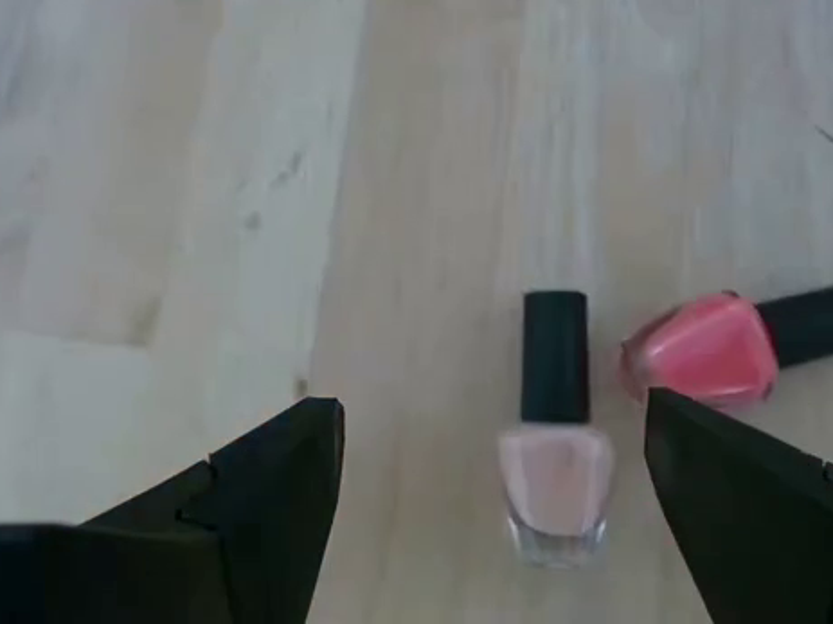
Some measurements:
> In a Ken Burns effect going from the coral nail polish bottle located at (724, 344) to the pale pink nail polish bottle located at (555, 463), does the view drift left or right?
Left
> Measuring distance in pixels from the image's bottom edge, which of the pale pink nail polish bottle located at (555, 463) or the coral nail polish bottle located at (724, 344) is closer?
The pale pink nail polish bottle
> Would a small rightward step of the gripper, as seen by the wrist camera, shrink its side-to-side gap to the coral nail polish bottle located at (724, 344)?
Yes
